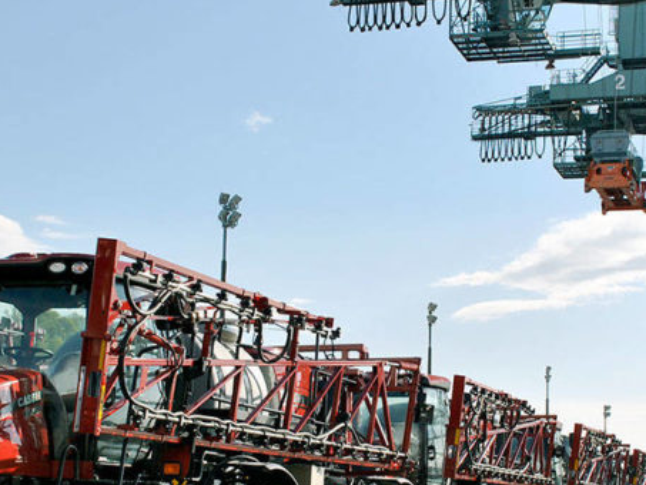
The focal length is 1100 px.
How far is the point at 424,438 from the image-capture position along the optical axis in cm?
1407

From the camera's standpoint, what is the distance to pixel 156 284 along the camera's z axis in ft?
28.6

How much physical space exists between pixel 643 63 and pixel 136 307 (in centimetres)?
3936

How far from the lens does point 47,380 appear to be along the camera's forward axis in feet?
28.6

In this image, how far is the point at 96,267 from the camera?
26.9 feet

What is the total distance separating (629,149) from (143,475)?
33577mm

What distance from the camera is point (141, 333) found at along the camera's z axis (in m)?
8.44

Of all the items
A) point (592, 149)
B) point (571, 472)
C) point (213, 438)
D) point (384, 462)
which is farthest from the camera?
point (592, 149)

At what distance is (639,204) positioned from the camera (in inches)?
1539

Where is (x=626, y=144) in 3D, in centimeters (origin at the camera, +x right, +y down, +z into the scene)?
(1078, -345, 3894)

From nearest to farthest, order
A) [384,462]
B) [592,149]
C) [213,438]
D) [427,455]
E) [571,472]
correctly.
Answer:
[213,438], [384,462], [427,455], [571,472], [592,149]

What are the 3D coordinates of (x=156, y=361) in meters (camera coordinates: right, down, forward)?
(-1.28, 0.92, 8.49)

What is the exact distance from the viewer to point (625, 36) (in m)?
44.4

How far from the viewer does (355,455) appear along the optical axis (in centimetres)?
1136

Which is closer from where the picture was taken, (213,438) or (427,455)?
(213,438)

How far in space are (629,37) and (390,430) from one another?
3555 centimetres

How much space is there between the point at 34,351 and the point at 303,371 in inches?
107

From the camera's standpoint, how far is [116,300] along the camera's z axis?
838 cm

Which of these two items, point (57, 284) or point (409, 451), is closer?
point (57, 284)

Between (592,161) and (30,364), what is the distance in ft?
108

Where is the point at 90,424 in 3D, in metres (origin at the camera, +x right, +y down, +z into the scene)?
(-1.67, 1.31, 7.92)

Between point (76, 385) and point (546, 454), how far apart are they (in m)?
11.6

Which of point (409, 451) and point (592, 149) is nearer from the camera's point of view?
point (409, 451)
